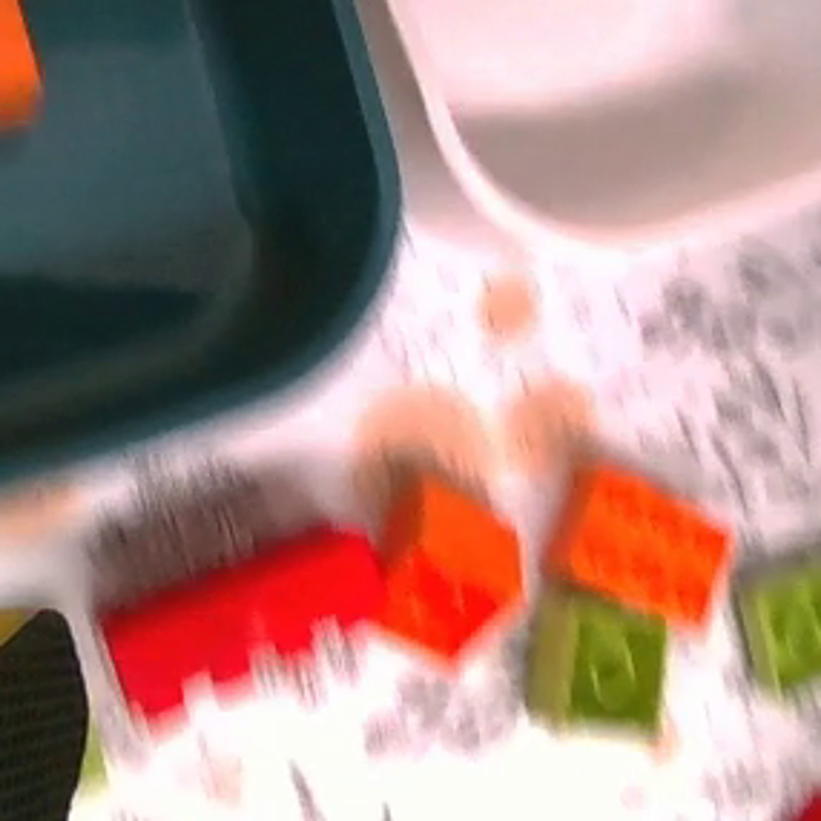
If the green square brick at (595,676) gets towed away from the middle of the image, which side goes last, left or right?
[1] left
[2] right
[1]
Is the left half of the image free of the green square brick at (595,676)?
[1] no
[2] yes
[2]
